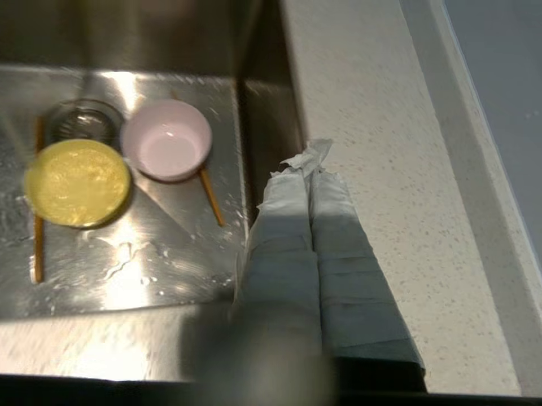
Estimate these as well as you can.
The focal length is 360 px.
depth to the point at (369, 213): 345 millimetres
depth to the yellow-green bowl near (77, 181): 462 millimetres
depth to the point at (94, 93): 549 millimetres
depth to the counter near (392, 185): 361 millimetres
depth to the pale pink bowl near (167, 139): 535 millimetres
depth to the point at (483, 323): 326 millimetres
